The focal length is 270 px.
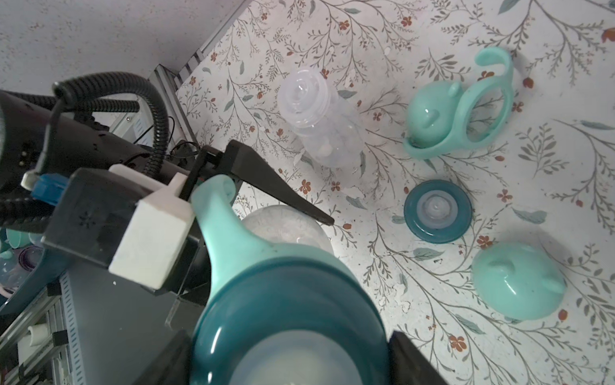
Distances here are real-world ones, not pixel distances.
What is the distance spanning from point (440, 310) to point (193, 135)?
0.481 meters

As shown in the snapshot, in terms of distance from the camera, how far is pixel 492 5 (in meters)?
0.340

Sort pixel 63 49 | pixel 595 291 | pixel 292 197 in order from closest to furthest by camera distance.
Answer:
pixel 292 197, pixel 595 291, pixel 63 49

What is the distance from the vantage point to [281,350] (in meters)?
0.076

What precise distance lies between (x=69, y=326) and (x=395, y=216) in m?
0.739

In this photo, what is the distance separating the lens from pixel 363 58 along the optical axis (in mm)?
397

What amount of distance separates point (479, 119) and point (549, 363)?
237 millimetres

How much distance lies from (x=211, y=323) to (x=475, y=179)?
1.060ft

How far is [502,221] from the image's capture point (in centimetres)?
30.0

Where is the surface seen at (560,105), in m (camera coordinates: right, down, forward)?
(0.260, -0.083, 0.298)

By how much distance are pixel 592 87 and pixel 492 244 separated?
0.570 feet

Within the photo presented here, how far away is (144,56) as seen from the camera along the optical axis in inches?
22.46

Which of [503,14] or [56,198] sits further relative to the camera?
[503,14]

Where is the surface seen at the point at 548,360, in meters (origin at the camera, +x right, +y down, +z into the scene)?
(0.225, 0.148, 0.267)

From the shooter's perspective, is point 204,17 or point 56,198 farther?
point 204,17

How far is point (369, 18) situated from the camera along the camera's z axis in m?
0.404

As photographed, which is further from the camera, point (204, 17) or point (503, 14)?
point (204, 17)

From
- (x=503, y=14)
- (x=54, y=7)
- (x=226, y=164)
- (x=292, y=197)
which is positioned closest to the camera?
(x=226, y=164)

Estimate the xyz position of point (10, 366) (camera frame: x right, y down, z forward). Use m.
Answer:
(-0.778, 0.424, 0.646)

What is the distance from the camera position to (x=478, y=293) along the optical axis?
0.287m

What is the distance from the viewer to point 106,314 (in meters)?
0.529

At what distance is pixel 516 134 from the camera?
30.9 centimetres

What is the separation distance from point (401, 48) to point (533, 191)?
225mm
